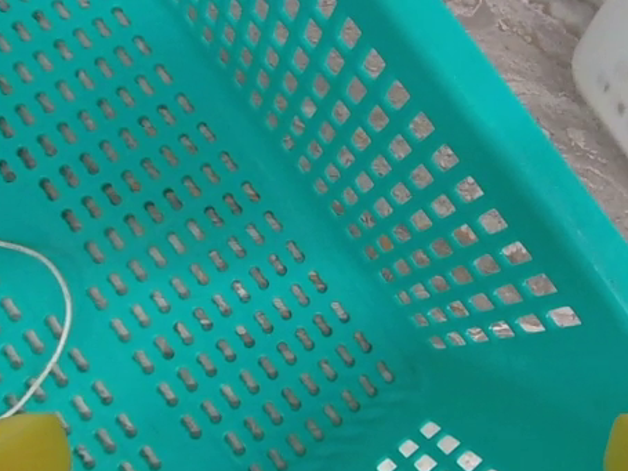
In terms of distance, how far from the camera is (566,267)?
0.442 ft

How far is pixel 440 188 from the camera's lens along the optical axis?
156mm

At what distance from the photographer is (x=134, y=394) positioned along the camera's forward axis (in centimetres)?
20.2

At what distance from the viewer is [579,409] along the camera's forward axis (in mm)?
159

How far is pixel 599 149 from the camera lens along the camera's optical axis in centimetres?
24.6

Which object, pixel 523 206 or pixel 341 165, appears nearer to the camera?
pixel 523 206

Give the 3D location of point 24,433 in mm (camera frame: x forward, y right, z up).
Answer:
(83, -45, -30)

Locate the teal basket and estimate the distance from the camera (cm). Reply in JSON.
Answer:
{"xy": [487, 144], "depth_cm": 13.3}

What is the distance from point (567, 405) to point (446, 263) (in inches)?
2.23

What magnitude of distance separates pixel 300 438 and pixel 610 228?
13.6 cm

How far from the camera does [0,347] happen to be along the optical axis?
198 mm

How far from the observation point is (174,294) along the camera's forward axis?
209 mm

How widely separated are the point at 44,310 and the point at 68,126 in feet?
0.236

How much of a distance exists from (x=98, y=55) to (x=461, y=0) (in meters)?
0.162

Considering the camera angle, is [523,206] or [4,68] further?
[4,68]

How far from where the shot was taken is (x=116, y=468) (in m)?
0.198

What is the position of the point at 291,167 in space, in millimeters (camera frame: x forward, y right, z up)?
(218, -9, 27)

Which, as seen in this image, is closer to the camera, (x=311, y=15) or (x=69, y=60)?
(x=311, y=15)
